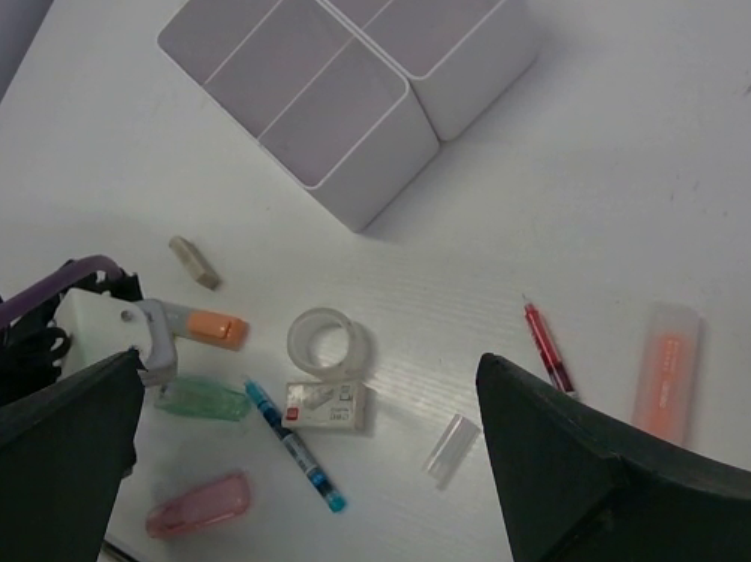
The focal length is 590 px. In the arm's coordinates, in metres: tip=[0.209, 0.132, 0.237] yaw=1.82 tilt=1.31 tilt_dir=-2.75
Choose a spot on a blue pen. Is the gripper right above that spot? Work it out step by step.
Blue pen: pixel (292, 441)
Where the gripper would land: (508, 464)
Offset right in the picture ≈ -0.137 m
Offset up in the picture ≈ 0.020 m
Picture right, in the arm's axes = (cos(yaw), sin(yaw)) = (cos(1.82), sin(1.82)) = (-0.247, 0.969)
Picture up, in the arm's axes = (-sin(yaw), cos(yaw)) = (-0.969, -0.247)
Move = offset right × picture right + offset up × picture up = -0.137 × (-0.247, 0.969) + 0.020 × (-0.969, -0.247) = (0.014, -0.138) m
Target = tip + move = (0.209, 0.132) + (0.014, -0.138) = (0.223, -0.006) m
Length of the move = √(0.014² + (-0.138)²) = 0.139 m
Lined up (within 0.02 m)? 0.139 ≥ 0.02, so no
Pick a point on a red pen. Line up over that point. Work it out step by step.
Red pen: pixel (545, 341)
Where the gripper would land: (508, 464)
Offset right in the picture ≈ 0.029 m
Offset up in the picture ≈ 0.067 m
Picture right, in the arm's axes = (cos(yaw), sin(yaw)) = (cos(1.82), sin(1.82)) = (-0.247, 0.969)
Picture up, in the arm's axes = (-sin(yaw), cos(yaw)) = (-0.969, -0.247)
Move = offset right × picture right + offset up × picture up = 0.029 × (-0.247, 0.969) + 0.067 × (-0.969, -0.247) = (-0.072, 0.012) m
Target = tip + move = (0.209, 0.132) + (-0.072, 0.012) = (0.137, 0.144) m
Length of the move = √((-0.072)² + 0.012²) = 0.073 m
Already lined up (within 0.02 m)? 0.073 ≥ 0.02, so no
